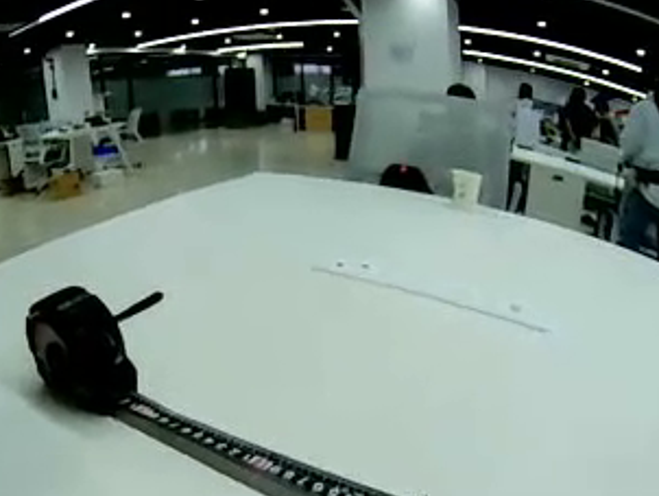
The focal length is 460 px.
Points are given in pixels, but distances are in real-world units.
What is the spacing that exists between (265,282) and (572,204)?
3.04m

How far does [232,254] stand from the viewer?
617mm

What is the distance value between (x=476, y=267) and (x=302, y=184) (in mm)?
537

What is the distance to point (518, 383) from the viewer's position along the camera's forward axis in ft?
1.26

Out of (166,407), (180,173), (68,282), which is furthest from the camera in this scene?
(180,173)

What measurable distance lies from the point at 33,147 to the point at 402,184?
4.56m

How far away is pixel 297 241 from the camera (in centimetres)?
68.2

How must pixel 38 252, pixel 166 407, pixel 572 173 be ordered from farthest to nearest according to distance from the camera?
pixel 572 173 → pixel 38 252 → pixel 166 407

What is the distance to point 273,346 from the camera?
402 mm

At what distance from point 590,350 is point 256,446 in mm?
393

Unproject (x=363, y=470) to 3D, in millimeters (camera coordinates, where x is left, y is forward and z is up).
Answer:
(-27, 270, -138)

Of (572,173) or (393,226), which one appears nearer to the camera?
(393,226)

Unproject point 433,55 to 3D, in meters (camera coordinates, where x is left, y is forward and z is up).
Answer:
(-1.160, 4.404, 1.971)

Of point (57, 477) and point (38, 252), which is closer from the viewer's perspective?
point (57, 477)

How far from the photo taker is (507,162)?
3.703 feet

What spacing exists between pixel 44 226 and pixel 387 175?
3.14m

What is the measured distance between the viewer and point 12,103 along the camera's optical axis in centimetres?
472.5

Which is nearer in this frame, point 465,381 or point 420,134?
point 465,381

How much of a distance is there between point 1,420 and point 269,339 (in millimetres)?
245

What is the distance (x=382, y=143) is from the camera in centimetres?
128.2

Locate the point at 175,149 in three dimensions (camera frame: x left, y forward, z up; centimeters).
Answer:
(168.4, 502.3, 117.1)

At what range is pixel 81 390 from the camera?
290mm

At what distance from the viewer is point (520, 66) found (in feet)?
18.51
